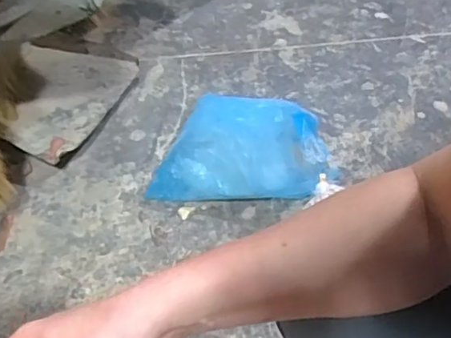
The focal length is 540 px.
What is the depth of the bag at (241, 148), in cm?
84.9
